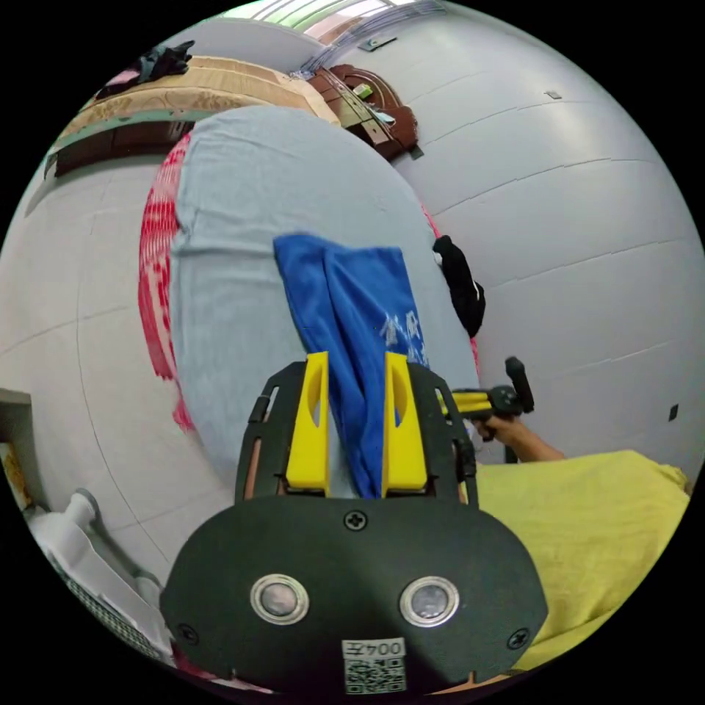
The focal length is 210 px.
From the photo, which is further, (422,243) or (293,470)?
(422,243)

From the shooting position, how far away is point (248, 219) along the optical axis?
0.21 m

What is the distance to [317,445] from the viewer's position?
0.236 feet

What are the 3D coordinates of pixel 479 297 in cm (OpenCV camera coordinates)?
(55.9, -27.5, 81.1)

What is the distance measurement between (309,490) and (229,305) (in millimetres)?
193

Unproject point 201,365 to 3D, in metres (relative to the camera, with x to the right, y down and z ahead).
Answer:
(-0.138, 0.006, 0.154)

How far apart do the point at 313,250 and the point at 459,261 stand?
726 millimetres

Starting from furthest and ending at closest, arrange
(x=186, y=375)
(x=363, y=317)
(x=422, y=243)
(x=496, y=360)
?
(x=496, y=360) → (x=422, y=243) → (x=363, y=317) → (x=186, y=375)

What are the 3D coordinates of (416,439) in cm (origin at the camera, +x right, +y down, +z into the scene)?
(2.3, 3.1, 7.4)

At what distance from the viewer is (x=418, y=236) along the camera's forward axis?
2.199 feet

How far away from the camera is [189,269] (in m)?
0.15

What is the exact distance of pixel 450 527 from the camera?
0.04m

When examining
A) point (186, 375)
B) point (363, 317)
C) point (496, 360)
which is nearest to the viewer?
point (186, 375)

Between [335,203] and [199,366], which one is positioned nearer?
[199,366]

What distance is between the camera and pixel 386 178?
630mm

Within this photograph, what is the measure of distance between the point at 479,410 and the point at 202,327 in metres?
0.47

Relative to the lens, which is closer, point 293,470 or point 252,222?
point 293,470

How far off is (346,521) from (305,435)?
0.120 ft

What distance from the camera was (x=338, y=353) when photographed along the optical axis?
26.1 centimetres

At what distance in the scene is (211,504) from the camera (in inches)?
5.22

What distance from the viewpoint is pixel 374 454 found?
10.73 inches

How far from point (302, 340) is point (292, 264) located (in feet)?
0.32

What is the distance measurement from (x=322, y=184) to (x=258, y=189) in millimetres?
171
